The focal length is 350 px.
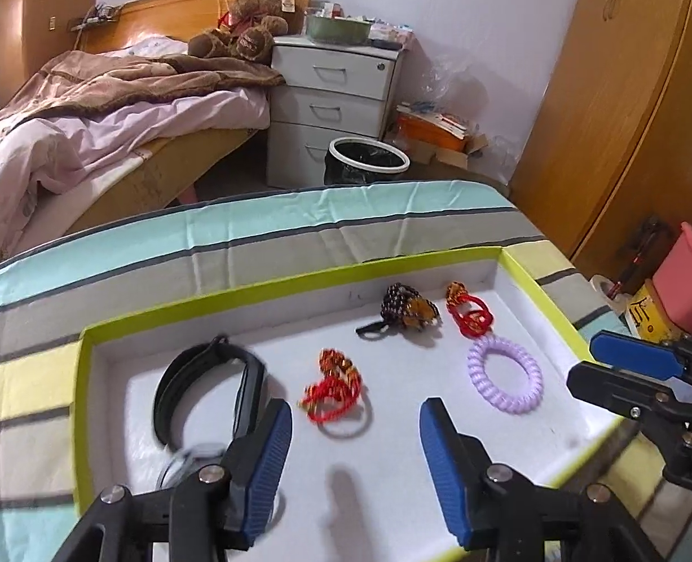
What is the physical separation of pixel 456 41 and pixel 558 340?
4.695ft

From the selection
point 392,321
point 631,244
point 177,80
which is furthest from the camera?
point 177,80

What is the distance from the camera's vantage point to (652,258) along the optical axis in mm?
674

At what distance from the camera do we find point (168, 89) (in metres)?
0.747

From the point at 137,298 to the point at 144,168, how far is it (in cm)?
59.6

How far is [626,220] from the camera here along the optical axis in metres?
0.671

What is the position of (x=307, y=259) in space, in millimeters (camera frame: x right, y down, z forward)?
(-28, -15, 248)

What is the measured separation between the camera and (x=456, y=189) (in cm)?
35.4

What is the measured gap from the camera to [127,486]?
11.8 centimetres

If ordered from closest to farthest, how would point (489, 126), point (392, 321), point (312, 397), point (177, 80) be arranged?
point (312, 397), point (392, 321), point (177, 80), point (489, 126)

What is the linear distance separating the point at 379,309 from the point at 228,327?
9.3cm

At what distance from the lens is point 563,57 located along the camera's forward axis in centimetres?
97.9

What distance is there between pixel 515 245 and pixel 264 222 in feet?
0.750

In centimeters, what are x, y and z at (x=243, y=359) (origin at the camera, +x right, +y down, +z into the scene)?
(-5.1, 3.8, 16.2)

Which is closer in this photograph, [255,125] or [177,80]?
[177,80]

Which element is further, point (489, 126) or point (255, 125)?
point (489, 126)

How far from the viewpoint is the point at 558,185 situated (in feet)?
3.128

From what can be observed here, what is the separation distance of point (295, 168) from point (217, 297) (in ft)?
3.699

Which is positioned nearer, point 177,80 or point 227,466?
point 227,466

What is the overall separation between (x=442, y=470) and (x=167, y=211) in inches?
10.73

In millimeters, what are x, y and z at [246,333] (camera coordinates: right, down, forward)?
(-57, 29, 190)

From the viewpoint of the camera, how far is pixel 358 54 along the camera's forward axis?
88.8 cm

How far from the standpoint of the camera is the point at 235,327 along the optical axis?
18.5 centimetres
